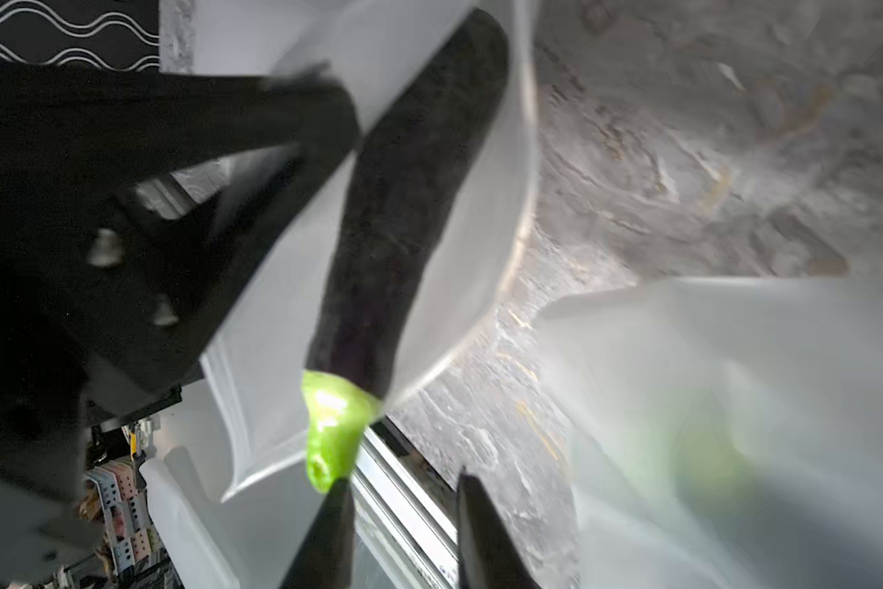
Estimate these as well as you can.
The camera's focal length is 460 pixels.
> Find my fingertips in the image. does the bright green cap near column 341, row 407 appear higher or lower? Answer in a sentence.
The bright green cap near column 341, row 407 is higher in the image.
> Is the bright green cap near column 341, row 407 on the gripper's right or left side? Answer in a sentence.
For the bright green cap near column 341, row 407, it's left.
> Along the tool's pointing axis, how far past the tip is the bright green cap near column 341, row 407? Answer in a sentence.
I'd say 0.9 inches.
